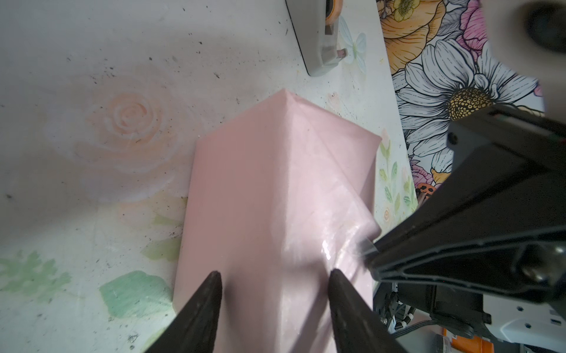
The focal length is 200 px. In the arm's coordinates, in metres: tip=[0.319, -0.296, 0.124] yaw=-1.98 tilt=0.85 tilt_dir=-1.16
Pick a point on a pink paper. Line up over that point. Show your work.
Pink paper: at (278, 218)
Where the gripper would land: (274, 284)
Gap right in the picture ~ -0.010 m, after correcting for the viewing angle (in raw pixels, the point is right of the landing spot)
Gap up in the picture ~ 0.031 m
Picture right, in the arm's axes = (cos(yaw), sin(yaw)) = (cos(-1.98), sin(-1.98)) = (-0.398, -0.917)
Picture up, in the arm's axes = (-sin(yaw), cos(yaw)) = (0.917, -0.398)
Move = gap right * picture right + gap up * picture up = -0.010 * (-0.398, -0.917) + 0.031 * (0.917, -0.398) = (0.032, -0.003) m
New position = tip + move = (0.319, -0.296) + (0.032, -0.003) = (0.351, -0.299) m
Distance to move = sqrt(0.032**2 + (-0.003)**2) = 0.032 m
Already lined up (within 0.02 m)? 0.032 >= 0.02, so no
